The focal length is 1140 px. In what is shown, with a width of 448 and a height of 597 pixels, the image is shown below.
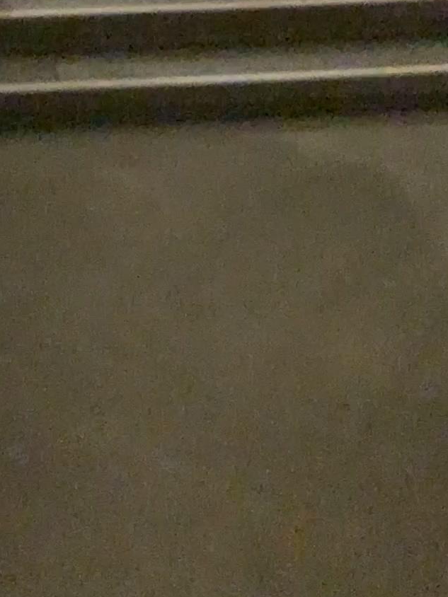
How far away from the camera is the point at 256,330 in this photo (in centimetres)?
264

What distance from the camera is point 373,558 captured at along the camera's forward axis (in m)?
2.06

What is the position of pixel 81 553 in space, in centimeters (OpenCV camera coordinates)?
(-25, 44, 206)

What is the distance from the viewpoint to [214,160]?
337cm

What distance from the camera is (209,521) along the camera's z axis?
2.13 m

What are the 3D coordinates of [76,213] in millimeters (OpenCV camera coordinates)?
(-400, -228, 3074)

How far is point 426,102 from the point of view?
3714mm

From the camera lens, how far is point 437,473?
7.35ft

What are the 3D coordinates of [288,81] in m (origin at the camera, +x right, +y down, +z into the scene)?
(0.21, -0.69, 3.57)

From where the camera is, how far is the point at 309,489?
2.20 m

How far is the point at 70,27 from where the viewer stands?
3742 millimetres

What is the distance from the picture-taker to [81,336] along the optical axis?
2.61 metres
